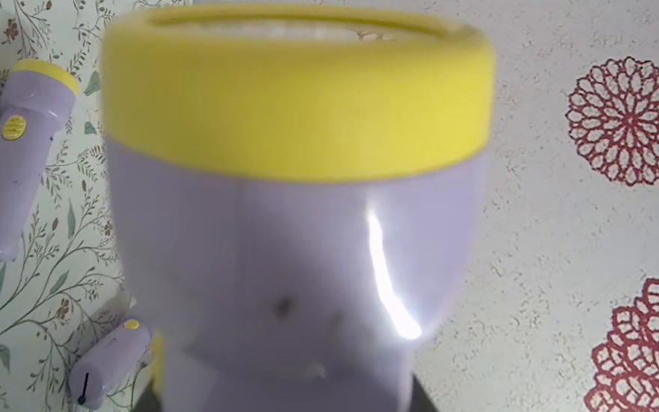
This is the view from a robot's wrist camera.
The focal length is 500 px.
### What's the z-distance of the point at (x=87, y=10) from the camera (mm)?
398

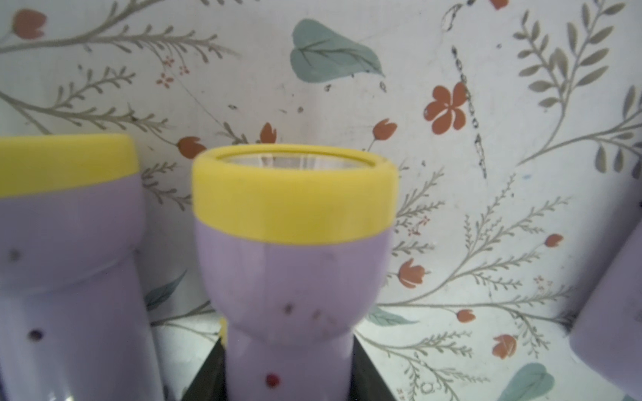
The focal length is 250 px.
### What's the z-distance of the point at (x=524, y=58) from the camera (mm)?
94

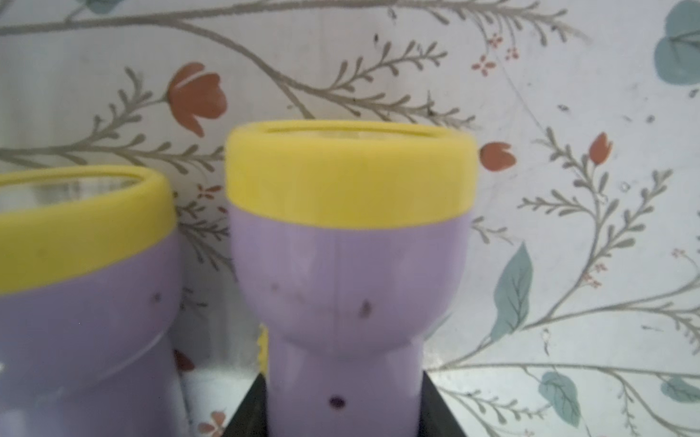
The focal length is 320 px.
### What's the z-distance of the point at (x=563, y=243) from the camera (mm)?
92

